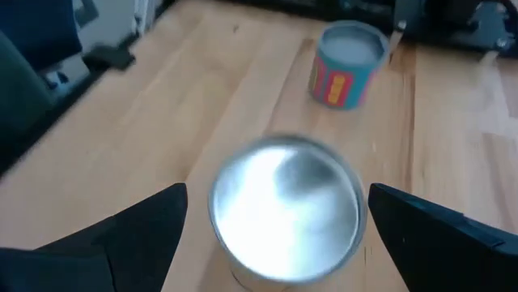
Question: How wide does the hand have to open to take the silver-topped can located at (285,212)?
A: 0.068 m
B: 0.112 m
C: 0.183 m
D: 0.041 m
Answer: A

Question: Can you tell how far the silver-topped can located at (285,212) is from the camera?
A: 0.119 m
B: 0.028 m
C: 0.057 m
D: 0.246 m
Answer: A

